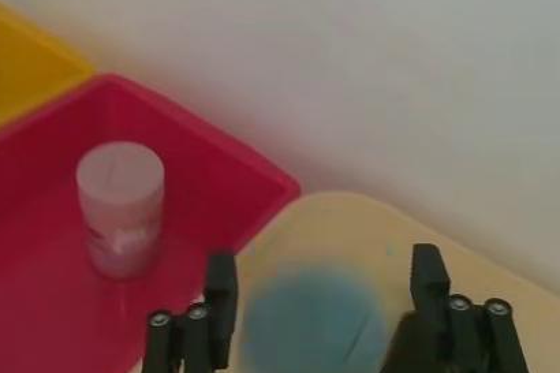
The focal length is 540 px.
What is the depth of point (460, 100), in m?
0.320
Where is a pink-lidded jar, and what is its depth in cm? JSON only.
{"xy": [122, 174], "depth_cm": 32.5}
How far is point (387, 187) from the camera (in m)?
0.383
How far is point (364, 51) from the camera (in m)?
0.339
